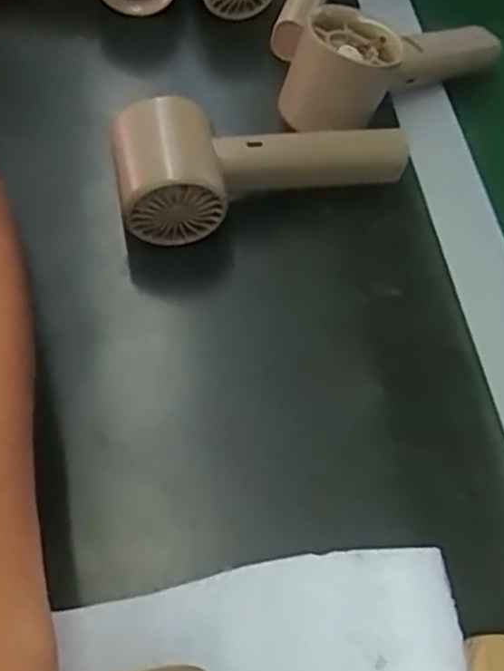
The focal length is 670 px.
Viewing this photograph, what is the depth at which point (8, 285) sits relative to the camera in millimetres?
257

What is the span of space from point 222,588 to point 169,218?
181 millimetres

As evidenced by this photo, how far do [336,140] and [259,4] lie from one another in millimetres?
155

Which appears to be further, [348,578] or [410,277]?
[410,277]

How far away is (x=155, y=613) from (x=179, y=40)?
0.371 meters

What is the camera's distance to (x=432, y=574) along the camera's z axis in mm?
283

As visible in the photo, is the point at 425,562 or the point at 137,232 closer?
the point at 425,562

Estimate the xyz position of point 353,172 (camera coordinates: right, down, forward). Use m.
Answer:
(0.056, -0.091, 0.376)

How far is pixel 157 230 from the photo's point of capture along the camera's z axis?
1.161 feet

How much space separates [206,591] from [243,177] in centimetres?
20.8

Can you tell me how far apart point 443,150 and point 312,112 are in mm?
84

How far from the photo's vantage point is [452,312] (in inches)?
14.00

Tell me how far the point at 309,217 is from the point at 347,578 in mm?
194

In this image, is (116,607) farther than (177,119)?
No

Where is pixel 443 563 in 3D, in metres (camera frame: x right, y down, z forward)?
(0.079, 0.094, 0.286)

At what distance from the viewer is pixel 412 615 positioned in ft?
0.899

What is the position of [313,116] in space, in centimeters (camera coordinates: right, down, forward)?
(3.6, -13.0, 39.7)

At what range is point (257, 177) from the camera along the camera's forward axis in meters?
0.362

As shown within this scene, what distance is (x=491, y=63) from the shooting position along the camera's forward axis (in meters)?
0.443

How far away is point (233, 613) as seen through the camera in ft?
0.890

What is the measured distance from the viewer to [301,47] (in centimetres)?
36.6
